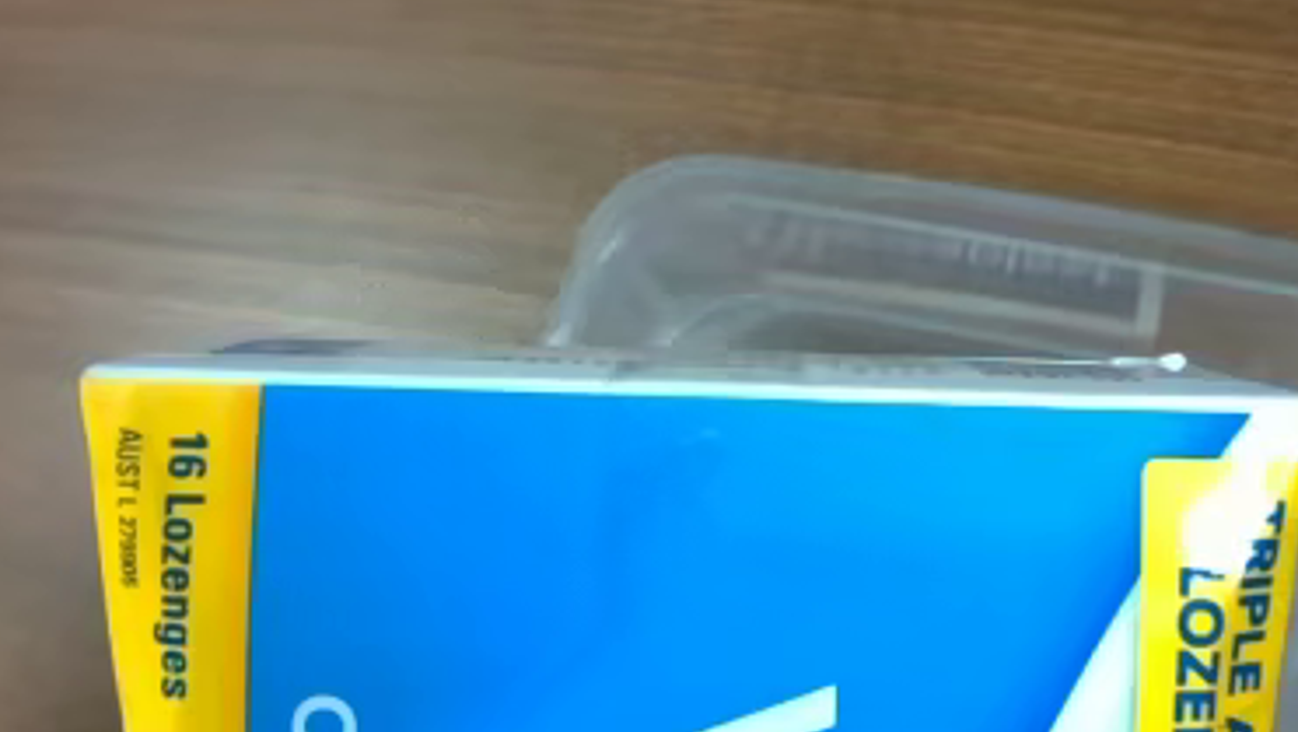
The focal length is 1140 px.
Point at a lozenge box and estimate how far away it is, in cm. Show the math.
Location: (715, 677)
Edge pixels: (118, 664), (1276, 687)
Size in the image = √((1276 − 118)² + (687 − 664)²) = 1158 px
True size ≈ 7.5 cm
Distance = focal length × true size / size in the image = 1140 × 7.5 / 1158 = 7.4 cm
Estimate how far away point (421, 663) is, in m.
0.073
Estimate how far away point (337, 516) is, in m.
0.072
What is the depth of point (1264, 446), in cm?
7.2
